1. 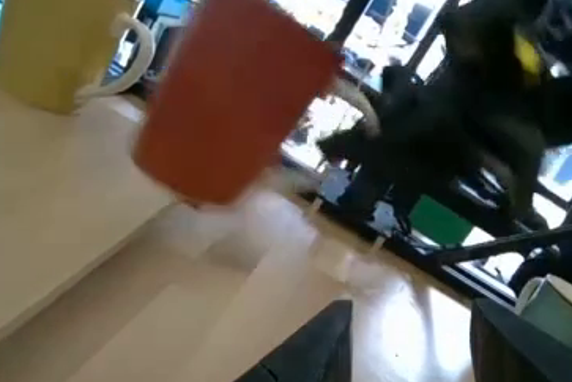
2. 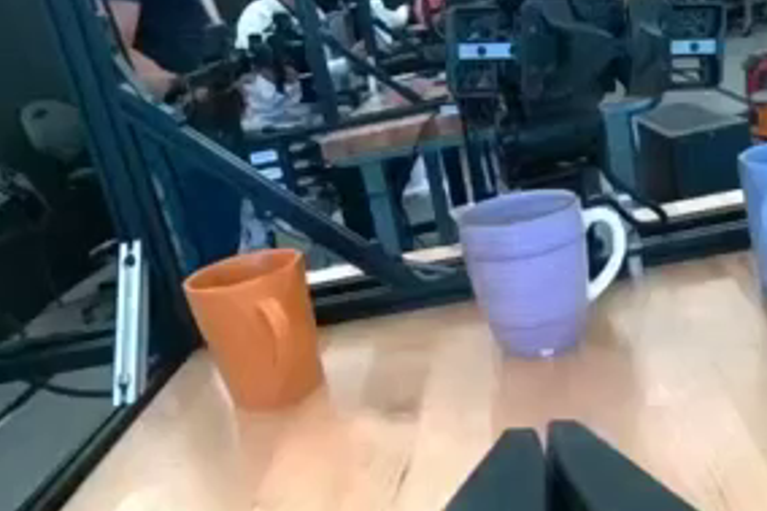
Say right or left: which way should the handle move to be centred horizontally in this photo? left
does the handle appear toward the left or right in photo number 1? left
